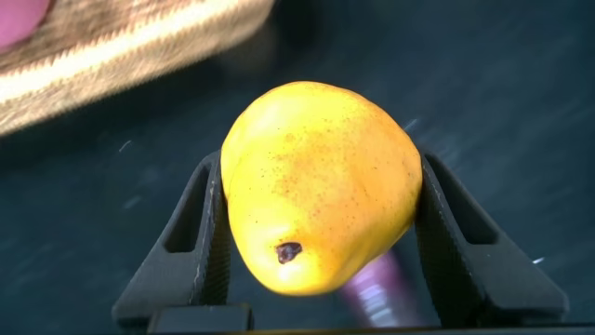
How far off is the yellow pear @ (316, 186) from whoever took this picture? It's roughly 8.2 centimeters from the lens.
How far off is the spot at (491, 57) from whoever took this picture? It's roughly 22.5 centimeters from the lens.
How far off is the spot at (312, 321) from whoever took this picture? It's roughly 23.1 centimeters from the lens.
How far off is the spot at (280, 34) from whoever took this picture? It's roughly 18.9 centimeters from the lens.
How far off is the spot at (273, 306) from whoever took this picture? It's roughly 22.2 centimeters from the lens.
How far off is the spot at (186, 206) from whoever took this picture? It's roughly 9.3 centimeters from the lens.
